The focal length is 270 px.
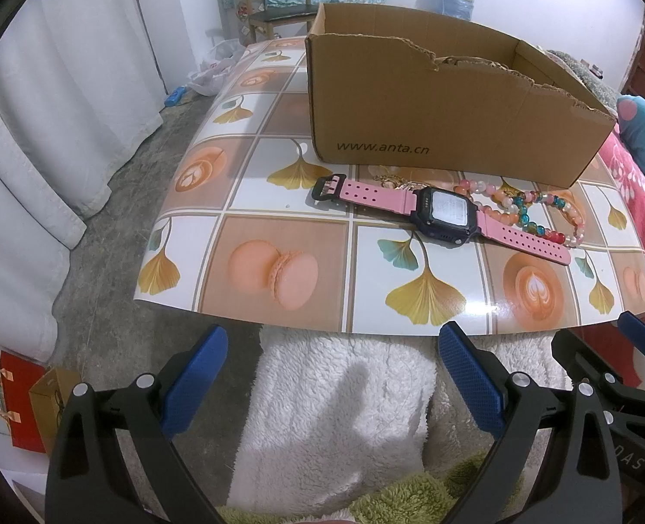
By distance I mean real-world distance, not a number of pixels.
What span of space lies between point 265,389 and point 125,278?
2.656 feet

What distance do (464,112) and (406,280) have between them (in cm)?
13.4

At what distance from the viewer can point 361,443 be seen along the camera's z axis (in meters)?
0.133

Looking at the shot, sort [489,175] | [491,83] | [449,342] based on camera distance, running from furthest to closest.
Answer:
[489,175], [491,83], [449,342]

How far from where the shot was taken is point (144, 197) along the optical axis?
84.1cm

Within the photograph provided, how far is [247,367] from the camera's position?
583mm

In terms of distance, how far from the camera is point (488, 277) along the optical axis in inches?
6.28

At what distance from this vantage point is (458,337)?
9.2 cm

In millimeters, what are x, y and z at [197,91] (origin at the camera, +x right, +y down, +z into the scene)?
(-684, -907, 1097)

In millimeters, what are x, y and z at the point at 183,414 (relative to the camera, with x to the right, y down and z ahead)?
(-45, 49, 67)

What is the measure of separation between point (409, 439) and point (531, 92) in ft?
0.873

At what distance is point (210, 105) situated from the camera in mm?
1104

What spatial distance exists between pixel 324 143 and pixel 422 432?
0.723 feet

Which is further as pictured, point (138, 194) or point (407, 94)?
point (138, 194)

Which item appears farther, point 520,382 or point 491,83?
point 491,83

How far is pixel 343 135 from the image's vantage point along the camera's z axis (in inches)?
7.33

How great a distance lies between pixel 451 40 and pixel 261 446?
51.4 centimetres

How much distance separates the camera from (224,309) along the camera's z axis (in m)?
0.157

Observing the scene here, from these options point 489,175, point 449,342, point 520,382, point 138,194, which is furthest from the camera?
point 138,194

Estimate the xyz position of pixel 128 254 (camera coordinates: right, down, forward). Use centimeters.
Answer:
(-66.3, -1.9, 73.3)

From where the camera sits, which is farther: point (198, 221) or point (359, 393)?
point (198, 221)

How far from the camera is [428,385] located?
0.144 m

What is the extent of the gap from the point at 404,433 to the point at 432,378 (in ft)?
0.130
